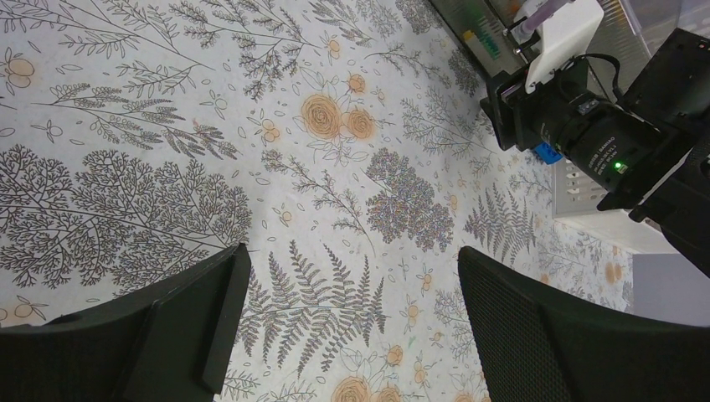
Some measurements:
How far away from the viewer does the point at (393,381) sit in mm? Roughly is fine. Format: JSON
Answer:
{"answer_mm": 319}
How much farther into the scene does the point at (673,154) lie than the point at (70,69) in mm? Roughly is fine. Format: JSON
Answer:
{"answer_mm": 57}
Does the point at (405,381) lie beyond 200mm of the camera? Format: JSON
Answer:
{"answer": true}
